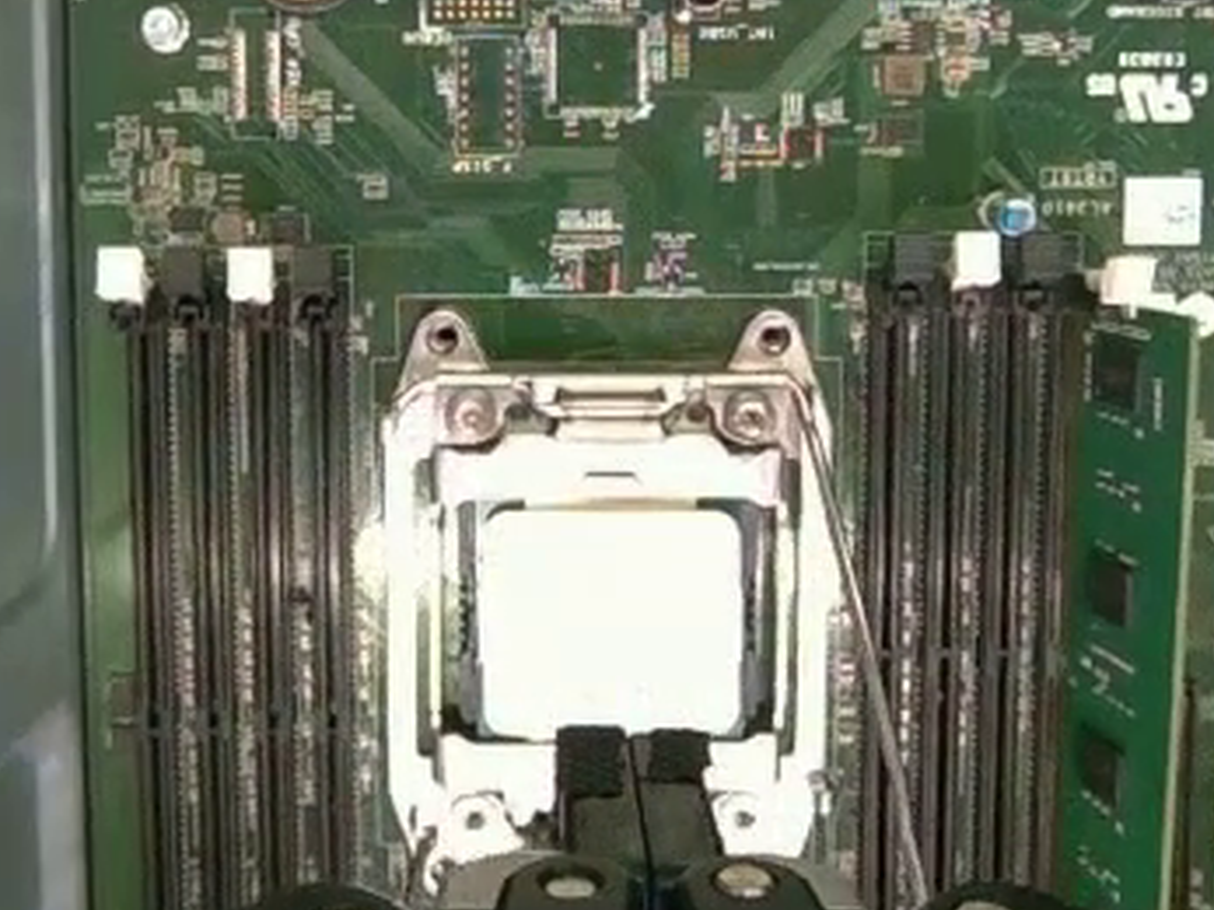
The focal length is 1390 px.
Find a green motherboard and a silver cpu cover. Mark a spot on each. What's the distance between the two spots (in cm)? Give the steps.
Green motherboard: pixel (1107, 131), depth ≈ 23.4 cm
Silver cpu cover: pixel (610, 540), depth ≈ 23.0 cm
Gap in the image plane ≈ 10.8 cm
Depth gap = 23.4 − 23.0 = 0.4 cm
Straight-line distance = √(gap in the image plane² + depth gap²) = √(10.8² + 0.4²) = 10.8 cm
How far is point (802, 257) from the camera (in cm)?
23.5
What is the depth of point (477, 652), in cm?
23.5
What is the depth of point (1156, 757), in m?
0.210
